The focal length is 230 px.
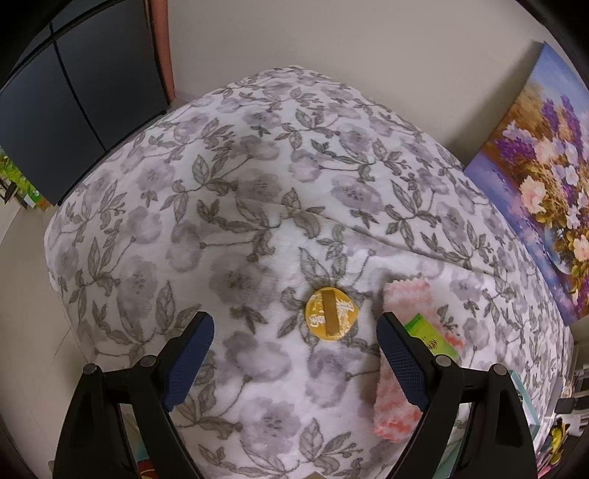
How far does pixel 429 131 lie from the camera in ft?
1.291

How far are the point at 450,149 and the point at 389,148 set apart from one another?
21.0 centimetres

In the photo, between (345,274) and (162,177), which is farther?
(162,177)

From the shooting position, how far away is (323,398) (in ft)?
0.633

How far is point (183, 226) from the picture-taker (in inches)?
9.73

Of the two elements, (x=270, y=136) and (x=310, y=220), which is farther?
(x=270, y=136)

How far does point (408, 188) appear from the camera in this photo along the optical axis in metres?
0.306

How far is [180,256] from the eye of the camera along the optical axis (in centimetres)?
23.4

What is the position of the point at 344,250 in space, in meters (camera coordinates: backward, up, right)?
(-0.254, 0.004, 0.058)

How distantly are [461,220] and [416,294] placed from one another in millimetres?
183

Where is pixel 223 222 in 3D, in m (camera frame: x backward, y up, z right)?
(-0.254, 0.036, -0.082)

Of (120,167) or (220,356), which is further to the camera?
(120,167)

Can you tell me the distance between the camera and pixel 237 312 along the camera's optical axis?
0.218 meters

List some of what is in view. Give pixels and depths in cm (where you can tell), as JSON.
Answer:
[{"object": "dark cabinet", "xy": [73, 103]}, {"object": "cloth", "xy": [395, 416], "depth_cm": 14.4}]

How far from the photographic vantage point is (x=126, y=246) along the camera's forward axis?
23.0cm

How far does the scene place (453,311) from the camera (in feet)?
0.786

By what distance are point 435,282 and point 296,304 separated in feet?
0.602

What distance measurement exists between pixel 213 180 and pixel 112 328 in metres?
0.229
